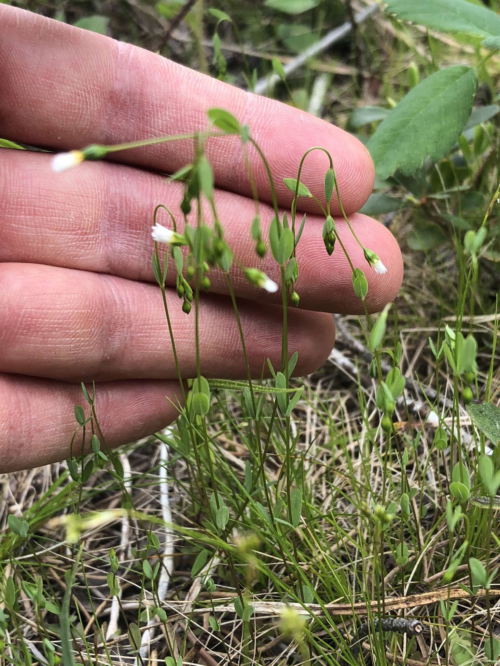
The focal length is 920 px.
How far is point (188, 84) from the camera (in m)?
0.20
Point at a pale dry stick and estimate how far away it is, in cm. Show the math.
Pixel: (165, 547)
Endpoints: (145, 657), (171, 429)
Size in pixels = sqrt((171 - 145)^2 + (657 - 429)^2) = 229 px
Physical size ≈ 4.8 cm
Depth = focal length * physical size / size in pixels = 920 * 4.8 / 229 = 19.3 cm
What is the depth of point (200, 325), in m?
0.20
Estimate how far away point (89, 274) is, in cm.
20.1
